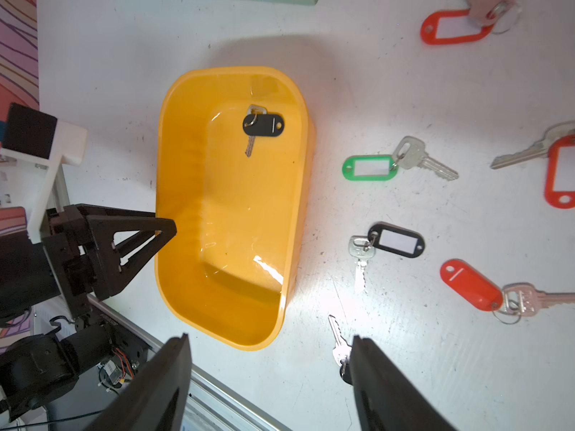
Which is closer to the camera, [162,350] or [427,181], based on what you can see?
[162,350]

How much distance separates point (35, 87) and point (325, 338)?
69.1 cm

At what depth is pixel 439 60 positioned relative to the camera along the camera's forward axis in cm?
20.8

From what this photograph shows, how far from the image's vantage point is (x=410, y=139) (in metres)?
0.221

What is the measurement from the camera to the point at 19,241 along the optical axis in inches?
7.08

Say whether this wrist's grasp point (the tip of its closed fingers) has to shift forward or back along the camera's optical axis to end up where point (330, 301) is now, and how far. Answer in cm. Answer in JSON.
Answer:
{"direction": "forward", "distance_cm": 17.4}

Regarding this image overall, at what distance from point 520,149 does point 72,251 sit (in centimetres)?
36.5

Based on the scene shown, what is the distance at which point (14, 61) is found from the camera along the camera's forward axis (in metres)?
0.427

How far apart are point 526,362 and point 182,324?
0.394 metres

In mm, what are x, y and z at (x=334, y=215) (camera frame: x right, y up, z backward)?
(48, 0, -256)

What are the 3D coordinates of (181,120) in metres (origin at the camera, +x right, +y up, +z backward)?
(-0.123, 0.102, -0.270)

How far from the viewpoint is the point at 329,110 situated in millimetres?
245

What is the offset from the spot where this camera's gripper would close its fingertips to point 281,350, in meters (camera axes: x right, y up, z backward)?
(-0.004, -0.107, -0.206)

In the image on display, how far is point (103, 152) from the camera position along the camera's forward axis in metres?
0.389

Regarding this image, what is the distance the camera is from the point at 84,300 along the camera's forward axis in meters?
0.196

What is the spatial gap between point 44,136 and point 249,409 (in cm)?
37.0

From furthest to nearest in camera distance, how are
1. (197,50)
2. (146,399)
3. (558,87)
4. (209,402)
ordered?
(209,402) > (197,50) > (558,87) > (146,399)

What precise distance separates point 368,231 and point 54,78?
0.591m

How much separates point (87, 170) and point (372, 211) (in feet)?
1.570

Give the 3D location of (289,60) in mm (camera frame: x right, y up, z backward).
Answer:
(2, 153, -255)

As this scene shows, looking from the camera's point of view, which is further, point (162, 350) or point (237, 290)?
point (237, 290)

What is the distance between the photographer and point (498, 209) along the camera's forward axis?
0.206 metres

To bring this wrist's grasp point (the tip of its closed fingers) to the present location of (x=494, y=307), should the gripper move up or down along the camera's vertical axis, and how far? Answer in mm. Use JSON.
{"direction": "down", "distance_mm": 22}

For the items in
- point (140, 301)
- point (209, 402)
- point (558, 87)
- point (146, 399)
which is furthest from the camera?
point (140, 301)

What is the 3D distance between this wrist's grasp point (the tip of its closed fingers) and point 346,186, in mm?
183

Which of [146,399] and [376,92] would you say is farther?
[376,92]

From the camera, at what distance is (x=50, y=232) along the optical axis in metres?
0.185
